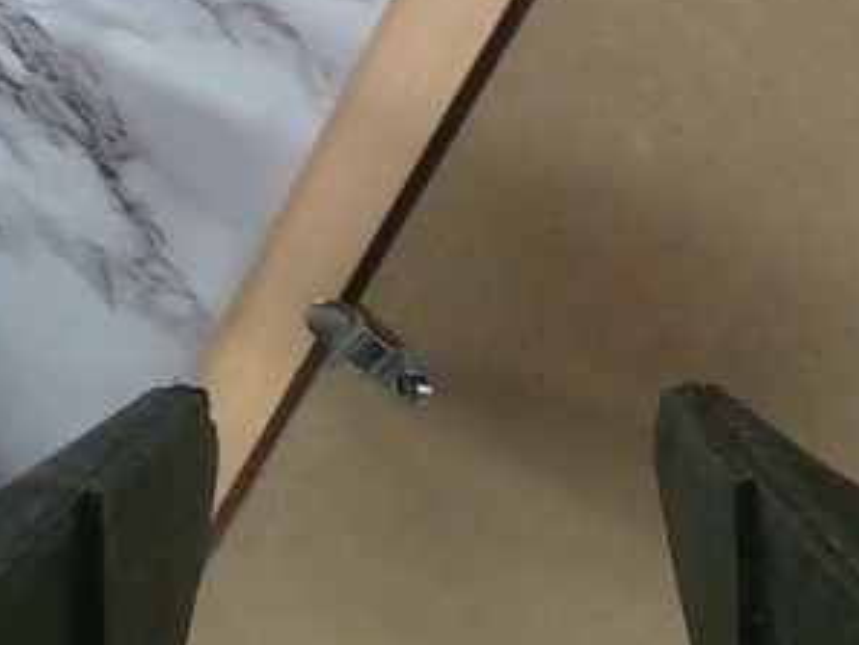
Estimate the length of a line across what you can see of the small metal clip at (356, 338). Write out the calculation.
True size ≈ 2.3 cm
Edges: (318, 303), (425, 401)
Size in the image = √((425 − 318)² + (401 − 303)²) = 145 px
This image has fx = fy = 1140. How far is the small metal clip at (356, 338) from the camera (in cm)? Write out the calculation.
Distance = focal length × true size / size in the image = 1140 × 2.3 / 145 = 18.1 cm
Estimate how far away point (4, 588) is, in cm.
8.5
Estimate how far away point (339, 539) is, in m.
0.191
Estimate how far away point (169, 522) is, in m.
0.128
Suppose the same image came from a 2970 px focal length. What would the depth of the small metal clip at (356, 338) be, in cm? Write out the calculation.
Distance = focal length × true size / size in the image = 2970 × 2.3 / 145 = 47.1 cm
